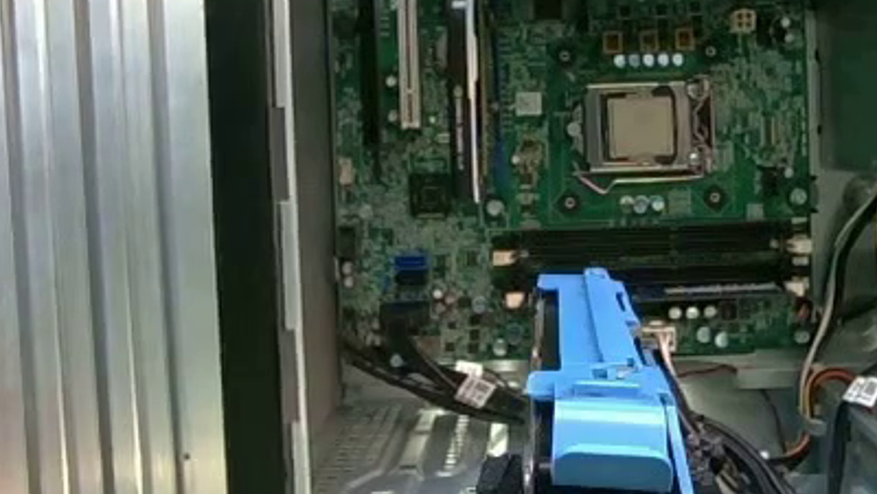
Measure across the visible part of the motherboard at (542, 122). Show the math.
Real span ≈ 24.2 cm
Endpoints: (336, 128), (807, 115)
Span in the image = √((807 - 336)² + (128 - 115)²) = 471 px
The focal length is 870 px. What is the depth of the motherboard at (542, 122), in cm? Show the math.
Distance from the camera = focal length · real span / span in the image = 870 · 24.2 / 471 = 44.7 cm
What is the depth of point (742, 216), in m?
0.45
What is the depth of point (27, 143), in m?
0.46
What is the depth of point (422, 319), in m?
0.43
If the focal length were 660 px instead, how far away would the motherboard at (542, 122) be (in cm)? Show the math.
Distance from the camera = focal length · real span / span in the image = 660 · 24.2 / 471 = 33.9 cm
